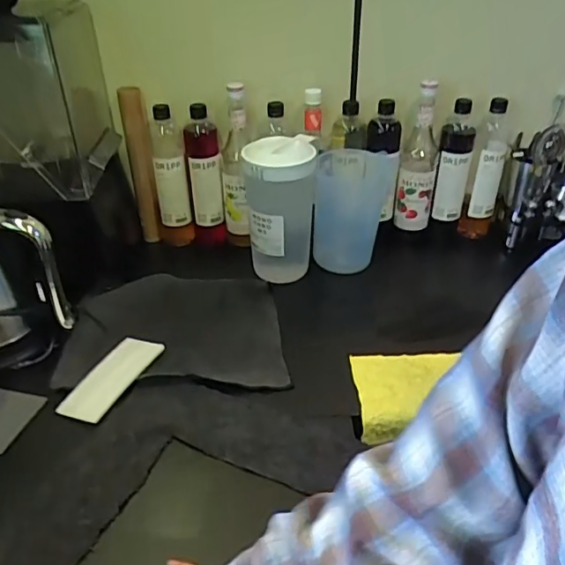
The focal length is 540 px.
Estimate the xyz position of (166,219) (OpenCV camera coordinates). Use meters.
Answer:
(-0.225, -0.121, 1.047)

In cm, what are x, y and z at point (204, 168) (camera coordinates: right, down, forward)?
(-14.1, -20.7, 98.4)

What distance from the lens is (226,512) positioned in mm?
623

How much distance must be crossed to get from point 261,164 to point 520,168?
562 mm

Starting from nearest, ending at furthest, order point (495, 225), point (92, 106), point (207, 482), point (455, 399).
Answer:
point (455, 399), point (207, 482), point (92, 106), point (495, 225)

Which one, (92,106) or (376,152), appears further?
(376,152)

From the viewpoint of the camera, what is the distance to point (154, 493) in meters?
0.637

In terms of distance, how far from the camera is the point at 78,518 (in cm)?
60.9

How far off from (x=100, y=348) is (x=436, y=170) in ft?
2.272

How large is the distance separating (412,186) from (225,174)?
36.1cm

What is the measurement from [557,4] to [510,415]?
897 mm

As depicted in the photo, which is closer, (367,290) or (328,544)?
(328,544)

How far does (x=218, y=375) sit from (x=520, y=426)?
0.481 metres

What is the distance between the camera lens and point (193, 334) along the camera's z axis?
83.9 cm

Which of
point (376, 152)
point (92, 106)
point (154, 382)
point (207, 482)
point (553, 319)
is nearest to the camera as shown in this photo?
point (553, 319)

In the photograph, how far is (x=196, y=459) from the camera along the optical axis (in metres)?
0.678

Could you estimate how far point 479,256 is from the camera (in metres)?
1.144

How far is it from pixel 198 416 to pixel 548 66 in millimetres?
880

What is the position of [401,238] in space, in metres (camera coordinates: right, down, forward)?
(0.242, -0.090, 1.099)

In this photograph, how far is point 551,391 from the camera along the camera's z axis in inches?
13.91

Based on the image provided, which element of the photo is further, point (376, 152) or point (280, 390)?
point (376, 152)

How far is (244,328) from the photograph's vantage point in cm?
85.4

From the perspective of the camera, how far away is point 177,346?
2.664 feet
